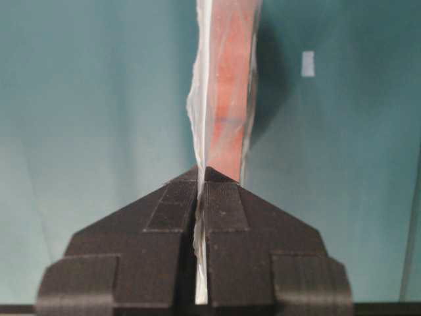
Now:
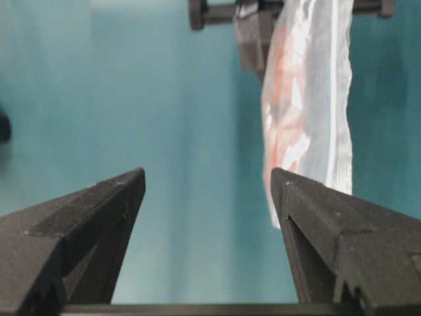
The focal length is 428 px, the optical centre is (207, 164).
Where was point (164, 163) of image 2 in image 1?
[102, 145]
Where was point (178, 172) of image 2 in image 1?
[120, 154]
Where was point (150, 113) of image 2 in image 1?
[77, 87]
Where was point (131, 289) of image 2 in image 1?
hidden
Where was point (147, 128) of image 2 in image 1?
[75, 104]
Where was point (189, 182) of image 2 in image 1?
[134, 165]
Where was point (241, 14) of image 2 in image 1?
out of view
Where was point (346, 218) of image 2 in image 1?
on the gripper
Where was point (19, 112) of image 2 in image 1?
out of view
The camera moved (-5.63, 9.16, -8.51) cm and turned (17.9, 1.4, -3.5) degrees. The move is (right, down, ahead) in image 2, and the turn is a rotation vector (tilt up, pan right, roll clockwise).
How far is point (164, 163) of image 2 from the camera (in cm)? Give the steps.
Match in image 1: (102, 145)
Lens distortion: small
Corrected for the turn = (102, 145) rotated by (-17.9, -1.4, 3.5) degrees = (84, 275)
Parallax in y = 275 − 163 = 112 px
Pixels from centre = 275 − 164 = 111 px
Depth = (focal length × move down − pixels from centre × move ahead) / parallax = (428 × 9.16 − 111 × (-8.51)) / 112 = (3920.48 − (-944.61)) / 112 = 4865.09 / 112 = 43.4 cm
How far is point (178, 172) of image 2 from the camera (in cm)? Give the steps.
Match in image 1: (120, 154)
Lens distortion: small
Corrected for the turn = (120, 154) rotated by (-17.9, -1.4, 3.5) degrees = (102, 285)
Parallax in y = 285 − 172 = 113 px
Pixels from centre = 285 − 164 = 121 px
Depth = (focal length × move down − pixels from centre × move ahead) / parallax = (428 × 9.16 − 121 × (-8.51)) / 113 = (3920.48 − (-1029.71)) / 113 = 4950.19 / 113 = 43.8 cm
